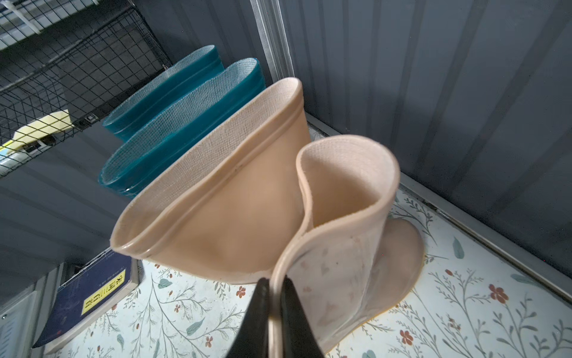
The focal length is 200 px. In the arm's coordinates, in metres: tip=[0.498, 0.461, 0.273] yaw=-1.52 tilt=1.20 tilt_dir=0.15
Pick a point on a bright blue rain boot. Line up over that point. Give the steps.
Bright blue rain boot: pixel (199, 66)
Where the gripper would land: (278, 290)
Error right in the picture ≈ -0.099 m
Error up in the picture ≈ 0.244 m
Picture right, in the arm's axes = (cos(yaw), sin(yaw)) = (cos(-1.52), sin(-1.52)) = (0.051, -0.999)
Picture up, in the arm's axes = (-sin(yaw), cos(yaw)) = (0.999, 0.051)
Move = error right × picture right + error up × picture up = -0.099 × (0.051, -0.999) + 0.244 × (0.999, 0.051) = (0.239, 0.111) m
Target = tip + move = (0.498, 0.461) + (0.239, 0.111) = (0.737, 0.572) m
Distance to move = √(0.239² + 0.111²) = 0.264 m
Lined up to begin with (within 0.02 m)? 0.264 ≥ 0.02, so no
